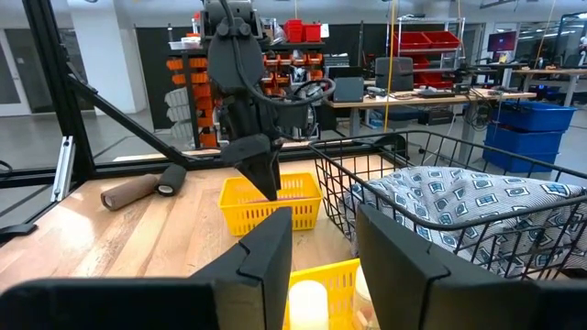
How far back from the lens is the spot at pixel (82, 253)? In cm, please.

41.5 cm

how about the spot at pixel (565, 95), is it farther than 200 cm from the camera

Yes

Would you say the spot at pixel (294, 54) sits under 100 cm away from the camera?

No

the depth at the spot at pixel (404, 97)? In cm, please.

239.0 cm

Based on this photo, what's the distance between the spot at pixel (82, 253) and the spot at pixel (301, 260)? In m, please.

0.311 m

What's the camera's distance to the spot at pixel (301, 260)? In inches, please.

14.7 in

